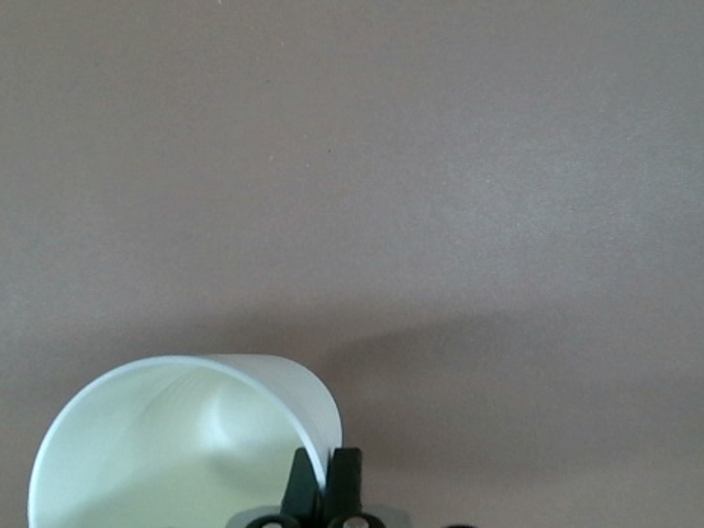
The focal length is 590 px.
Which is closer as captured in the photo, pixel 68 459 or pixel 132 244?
pixel 68 459

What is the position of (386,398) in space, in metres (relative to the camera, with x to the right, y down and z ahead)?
(0.015, 0.059, 0.256)

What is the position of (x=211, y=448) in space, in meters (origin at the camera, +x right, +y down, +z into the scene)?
(-0.053, 0.070, 0.222)

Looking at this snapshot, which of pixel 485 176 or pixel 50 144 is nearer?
pixel 485 176

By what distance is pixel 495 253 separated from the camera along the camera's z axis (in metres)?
0.252

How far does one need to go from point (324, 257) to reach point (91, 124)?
125mm

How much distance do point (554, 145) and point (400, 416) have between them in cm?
13.5

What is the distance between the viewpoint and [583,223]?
248mm

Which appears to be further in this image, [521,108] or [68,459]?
[521,108]

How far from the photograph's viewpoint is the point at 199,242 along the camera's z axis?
0.266 meters

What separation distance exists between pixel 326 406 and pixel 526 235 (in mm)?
113

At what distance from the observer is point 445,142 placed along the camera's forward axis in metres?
0.255

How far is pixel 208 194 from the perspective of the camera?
266 millimetres

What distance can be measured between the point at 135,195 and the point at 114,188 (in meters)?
0.011

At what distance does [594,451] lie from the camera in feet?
0.808

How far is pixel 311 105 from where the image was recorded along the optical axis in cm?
26.1

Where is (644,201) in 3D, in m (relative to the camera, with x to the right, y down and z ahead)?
(0.124, -0.026, 0.245)

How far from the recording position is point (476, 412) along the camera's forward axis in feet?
0.827

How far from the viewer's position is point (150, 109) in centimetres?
26.9

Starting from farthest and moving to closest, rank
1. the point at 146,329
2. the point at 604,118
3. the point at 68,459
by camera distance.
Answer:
the point at 146,329 > the point at 604,118 > the point at 68,459

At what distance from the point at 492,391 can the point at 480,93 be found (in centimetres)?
12.9

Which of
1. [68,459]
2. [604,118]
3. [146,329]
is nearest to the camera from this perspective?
[68,459]

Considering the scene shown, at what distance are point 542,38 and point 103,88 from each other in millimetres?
199
